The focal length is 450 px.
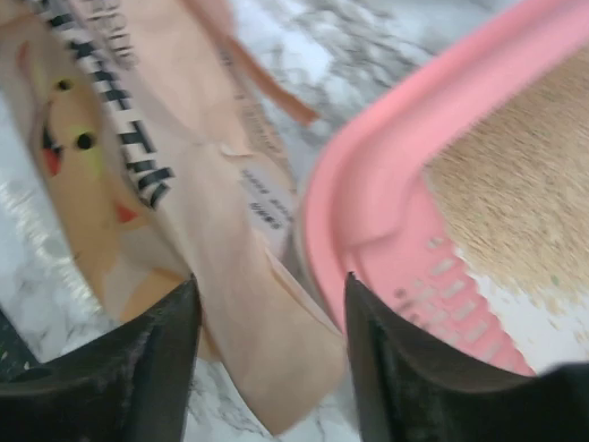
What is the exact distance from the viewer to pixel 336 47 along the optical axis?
0.33 m

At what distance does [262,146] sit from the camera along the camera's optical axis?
0.22 m

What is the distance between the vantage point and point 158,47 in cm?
20.5

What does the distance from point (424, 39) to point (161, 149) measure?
265mm

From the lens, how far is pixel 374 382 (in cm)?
10.2

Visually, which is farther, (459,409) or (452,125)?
(452,125)

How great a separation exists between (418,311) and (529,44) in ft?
0.42

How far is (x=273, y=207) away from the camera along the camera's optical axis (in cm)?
21.1

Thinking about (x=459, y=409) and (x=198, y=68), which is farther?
(x=198, y=68)

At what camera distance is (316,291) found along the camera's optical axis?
213mm

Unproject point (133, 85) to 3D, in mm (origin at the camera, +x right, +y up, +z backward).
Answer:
(-52, 44, -143)

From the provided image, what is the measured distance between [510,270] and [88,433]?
12.37 inches

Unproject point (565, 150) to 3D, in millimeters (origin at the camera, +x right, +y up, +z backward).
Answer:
(203, 53, -332)

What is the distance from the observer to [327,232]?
0.21 metres

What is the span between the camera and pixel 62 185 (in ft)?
0.67

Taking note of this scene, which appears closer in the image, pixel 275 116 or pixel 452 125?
pixel 452 125
